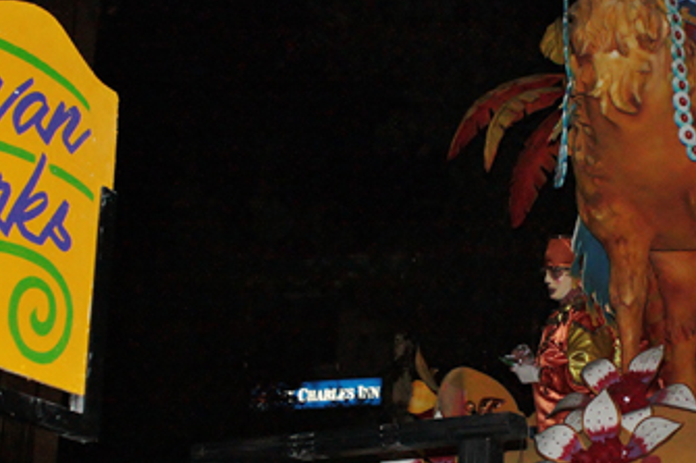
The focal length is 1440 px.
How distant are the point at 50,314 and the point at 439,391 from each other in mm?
5335

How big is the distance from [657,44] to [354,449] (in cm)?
378

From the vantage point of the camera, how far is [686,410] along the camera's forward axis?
7.44 metres

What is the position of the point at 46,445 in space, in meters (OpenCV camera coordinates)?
(-4.09, 2.93, 19.98)

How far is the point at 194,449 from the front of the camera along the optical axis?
528cm

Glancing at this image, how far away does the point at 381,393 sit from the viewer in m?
20.2

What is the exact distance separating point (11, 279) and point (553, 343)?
6595 millimetres

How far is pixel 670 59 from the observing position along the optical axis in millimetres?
7773

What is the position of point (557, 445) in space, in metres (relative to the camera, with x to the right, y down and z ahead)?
(1.08, 1.10, 7.33)

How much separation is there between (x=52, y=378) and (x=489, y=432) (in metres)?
1.78

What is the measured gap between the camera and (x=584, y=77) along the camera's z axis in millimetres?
7872

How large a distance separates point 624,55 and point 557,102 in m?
2.85

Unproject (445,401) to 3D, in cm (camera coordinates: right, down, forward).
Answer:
(57, 99, 830)

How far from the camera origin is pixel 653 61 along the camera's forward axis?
7.76 meters

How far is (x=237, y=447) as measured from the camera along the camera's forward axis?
16.9 ft

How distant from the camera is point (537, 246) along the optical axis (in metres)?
16.0

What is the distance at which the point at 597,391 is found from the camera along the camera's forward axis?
768 centimetres
